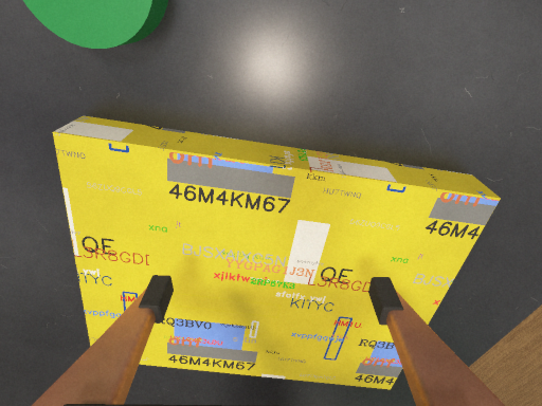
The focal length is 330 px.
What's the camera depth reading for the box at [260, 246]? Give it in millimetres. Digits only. 166
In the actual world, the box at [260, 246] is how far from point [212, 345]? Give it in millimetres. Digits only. 82
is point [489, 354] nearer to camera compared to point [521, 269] No.
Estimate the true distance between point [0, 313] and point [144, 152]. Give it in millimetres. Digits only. 189
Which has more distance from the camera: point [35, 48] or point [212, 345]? point [212, 345]
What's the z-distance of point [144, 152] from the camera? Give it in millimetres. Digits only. 142
